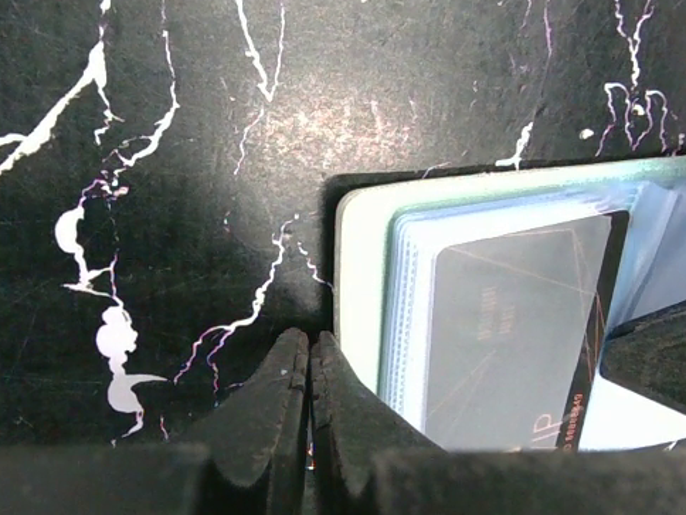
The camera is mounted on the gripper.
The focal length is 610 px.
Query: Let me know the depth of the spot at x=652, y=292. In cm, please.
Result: It's 17.1 centimeters away.
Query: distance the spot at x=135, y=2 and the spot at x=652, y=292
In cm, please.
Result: approx 14.8 centimeters
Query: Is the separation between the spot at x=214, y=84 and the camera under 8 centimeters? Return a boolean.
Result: false
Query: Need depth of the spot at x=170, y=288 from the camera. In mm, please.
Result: 132 millimeters.
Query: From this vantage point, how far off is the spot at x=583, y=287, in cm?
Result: Approximately 15.9 centimeters.
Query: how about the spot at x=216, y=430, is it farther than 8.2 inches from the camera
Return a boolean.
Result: false
